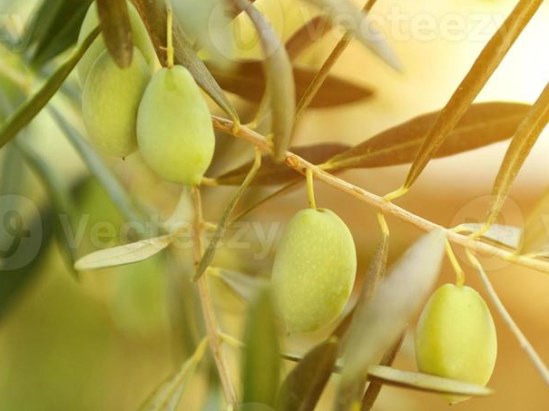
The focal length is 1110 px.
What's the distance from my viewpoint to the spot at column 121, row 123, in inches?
Close to 8.8 in.
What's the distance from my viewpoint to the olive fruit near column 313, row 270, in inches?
Close to 8.6 in.
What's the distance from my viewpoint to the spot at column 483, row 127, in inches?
Close to 9.9 in.
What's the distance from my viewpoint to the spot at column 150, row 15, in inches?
Close to 8.5 in.
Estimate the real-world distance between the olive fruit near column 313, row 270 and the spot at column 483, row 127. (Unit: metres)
0.060 m
